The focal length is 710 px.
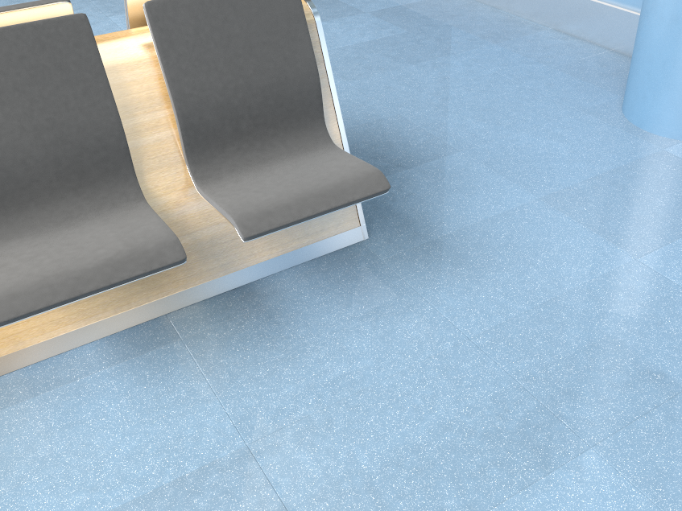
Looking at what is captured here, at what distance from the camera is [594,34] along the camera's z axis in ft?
13.7

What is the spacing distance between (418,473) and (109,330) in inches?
42.3

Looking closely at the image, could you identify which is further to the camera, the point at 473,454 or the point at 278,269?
the point at 278,269

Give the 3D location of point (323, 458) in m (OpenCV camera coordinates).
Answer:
(-0.04, 0.52, 1.83)

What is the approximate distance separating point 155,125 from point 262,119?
0.33 meters

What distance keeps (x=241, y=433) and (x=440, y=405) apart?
1.77 feet

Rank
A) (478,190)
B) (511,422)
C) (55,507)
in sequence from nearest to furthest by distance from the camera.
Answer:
(55,507) < (511,422) < (478,190)

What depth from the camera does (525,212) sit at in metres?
2.72

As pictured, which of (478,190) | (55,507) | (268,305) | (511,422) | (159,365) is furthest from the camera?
(478,190)

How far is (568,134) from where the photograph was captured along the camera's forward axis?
324 centimetres

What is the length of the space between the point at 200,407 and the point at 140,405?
6.8 inches

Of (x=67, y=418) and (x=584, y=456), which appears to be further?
(x=67, y=418)

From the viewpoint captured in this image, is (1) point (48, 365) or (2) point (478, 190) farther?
(2) point (478, 190)

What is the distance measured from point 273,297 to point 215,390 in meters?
0.43

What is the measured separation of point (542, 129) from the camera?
3.29 metres

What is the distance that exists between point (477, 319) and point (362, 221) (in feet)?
1.98

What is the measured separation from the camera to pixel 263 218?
2021mm

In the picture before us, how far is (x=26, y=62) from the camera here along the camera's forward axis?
196 cm

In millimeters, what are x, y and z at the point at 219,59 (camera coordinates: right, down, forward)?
(-371, -597, 2191)

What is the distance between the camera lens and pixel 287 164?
231cm

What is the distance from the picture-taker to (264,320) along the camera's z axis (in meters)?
2.28

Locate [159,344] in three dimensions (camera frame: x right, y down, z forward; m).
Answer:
(-0.55, 0.27, 2.21)

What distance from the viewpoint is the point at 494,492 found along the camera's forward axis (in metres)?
1.71
